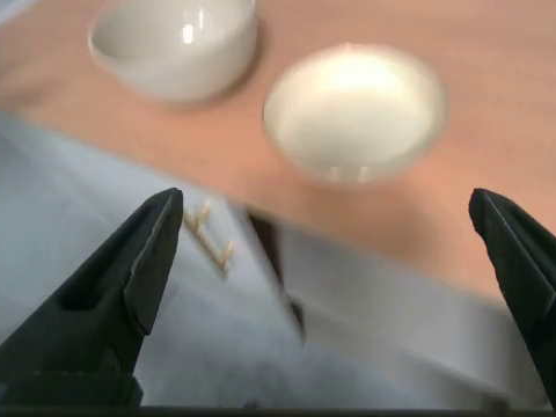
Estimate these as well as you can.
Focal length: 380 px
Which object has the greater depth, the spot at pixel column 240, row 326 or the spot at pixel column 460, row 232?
the spot at pixel column 240, row 326
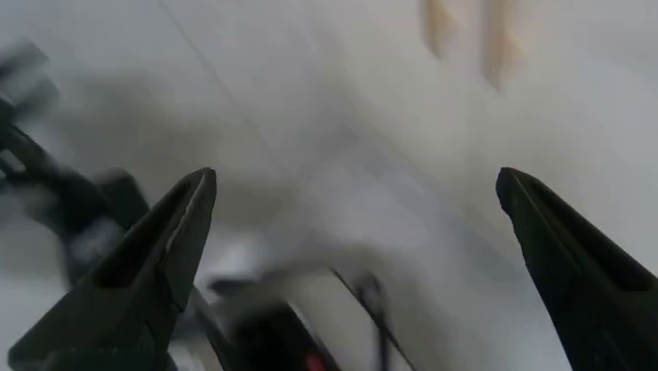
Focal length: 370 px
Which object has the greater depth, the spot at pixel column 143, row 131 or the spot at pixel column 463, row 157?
the spot at pixel column 143, row 131
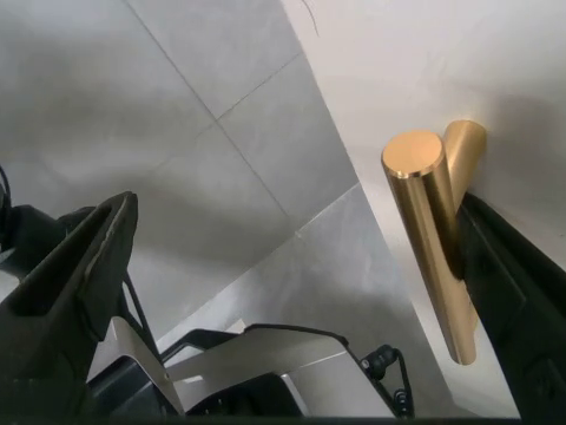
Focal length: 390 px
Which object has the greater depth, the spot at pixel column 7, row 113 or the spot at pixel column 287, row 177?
the spot at pixel column 287, row 177
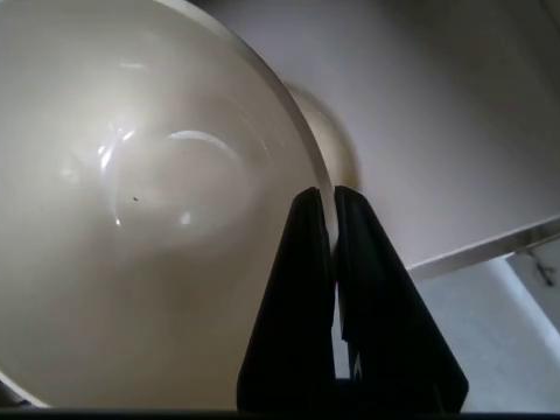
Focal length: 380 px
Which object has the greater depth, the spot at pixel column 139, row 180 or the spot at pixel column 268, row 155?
the spot at pixel column 139, row 180
